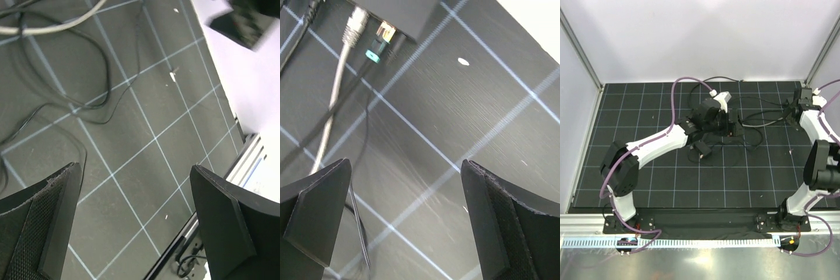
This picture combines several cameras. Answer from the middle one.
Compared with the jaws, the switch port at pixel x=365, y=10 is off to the left.
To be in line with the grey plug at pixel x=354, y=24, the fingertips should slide 48 mm left.
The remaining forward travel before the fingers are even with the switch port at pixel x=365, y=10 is 136 mm.
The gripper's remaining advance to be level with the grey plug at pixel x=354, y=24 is 132 mm.
